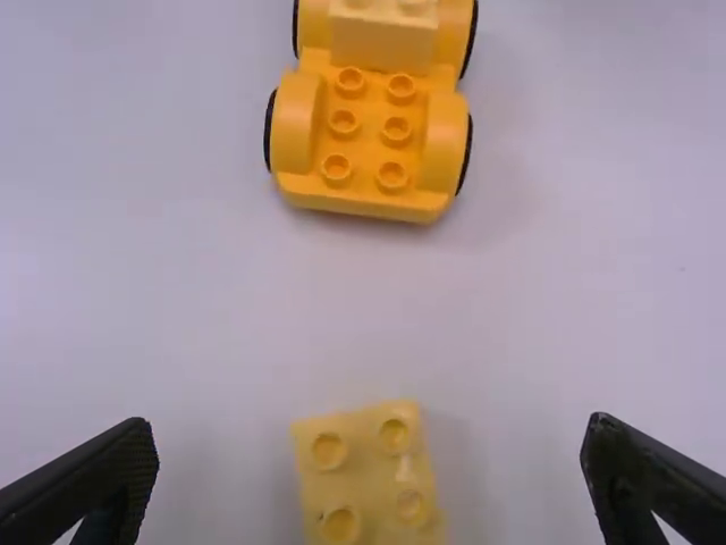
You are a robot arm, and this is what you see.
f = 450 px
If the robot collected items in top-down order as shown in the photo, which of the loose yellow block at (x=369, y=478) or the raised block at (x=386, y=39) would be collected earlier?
The raised block

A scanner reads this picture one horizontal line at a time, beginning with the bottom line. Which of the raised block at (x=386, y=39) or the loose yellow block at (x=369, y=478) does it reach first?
The loose yellow block

